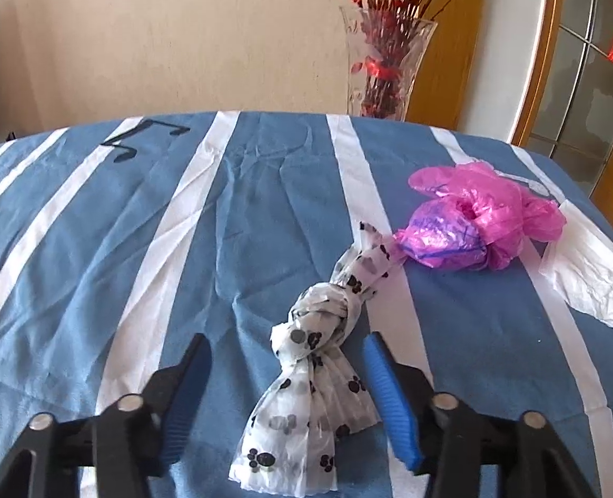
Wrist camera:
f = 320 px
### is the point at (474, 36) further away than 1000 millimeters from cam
No

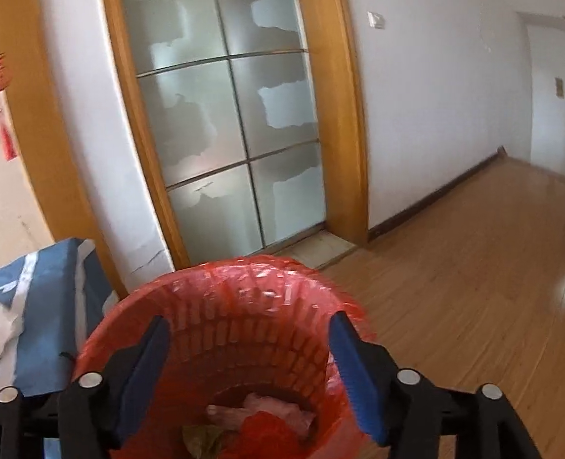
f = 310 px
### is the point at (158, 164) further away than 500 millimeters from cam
Yes

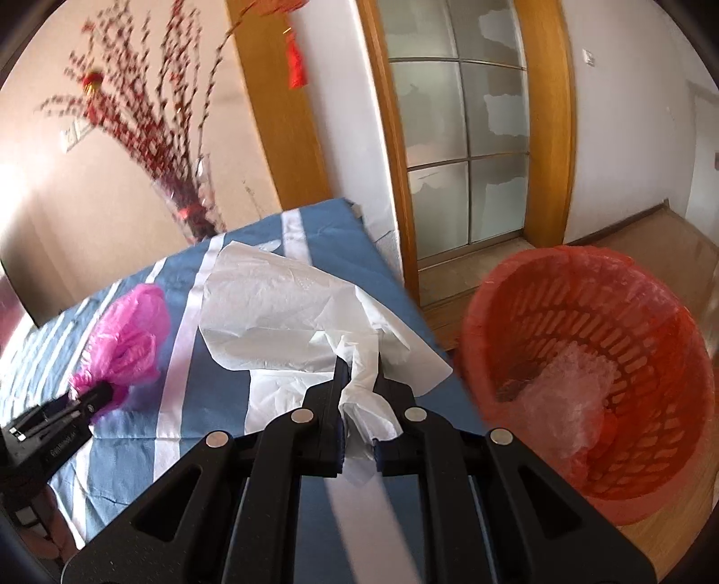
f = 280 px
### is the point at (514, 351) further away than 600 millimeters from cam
No

